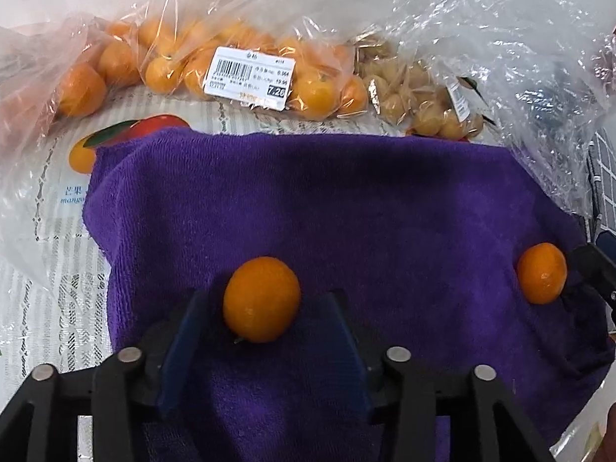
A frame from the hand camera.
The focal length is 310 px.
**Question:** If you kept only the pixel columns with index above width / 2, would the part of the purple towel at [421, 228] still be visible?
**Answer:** yes

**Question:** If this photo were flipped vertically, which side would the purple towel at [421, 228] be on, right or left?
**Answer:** right

